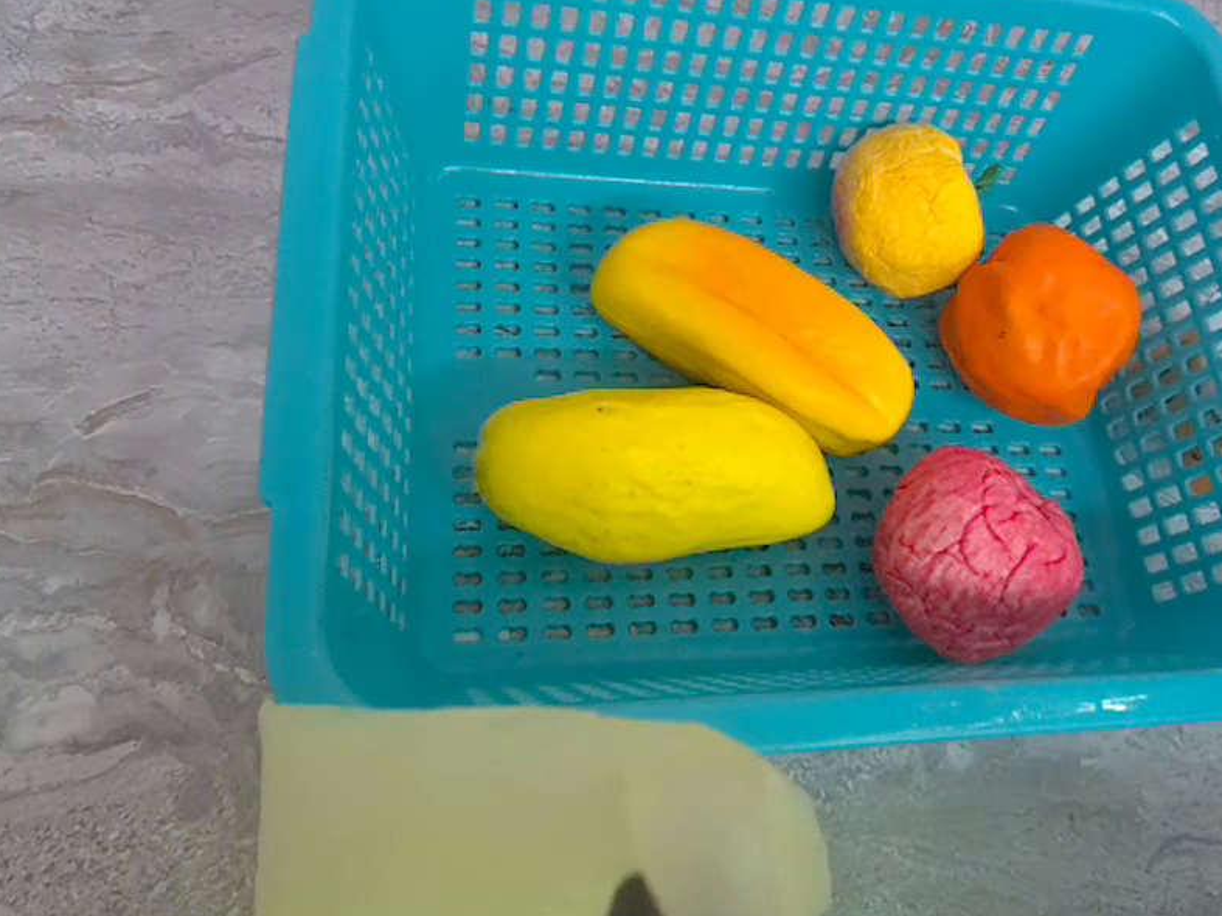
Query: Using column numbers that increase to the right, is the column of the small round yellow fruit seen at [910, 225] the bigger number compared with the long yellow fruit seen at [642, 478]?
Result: yes
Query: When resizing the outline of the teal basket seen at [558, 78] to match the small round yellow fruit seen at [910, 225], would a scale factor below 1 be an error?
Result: no
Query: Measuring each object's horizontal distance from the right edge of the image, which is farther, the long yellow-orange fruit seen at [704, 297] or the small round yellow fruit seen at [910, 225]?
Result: the long yellow-orange fruit
